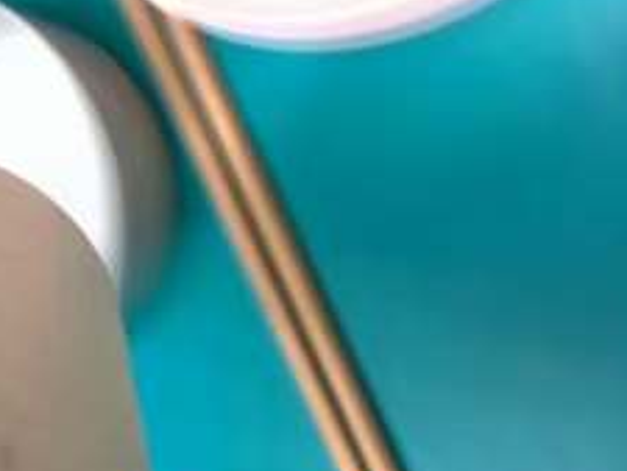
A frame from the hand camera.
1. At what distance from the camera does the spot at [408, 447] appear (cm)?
26.5 cm
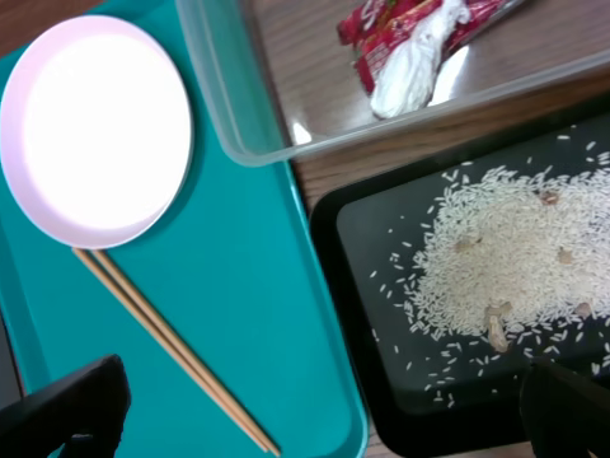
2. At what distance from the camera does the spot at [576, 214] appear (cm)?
26.6 cm
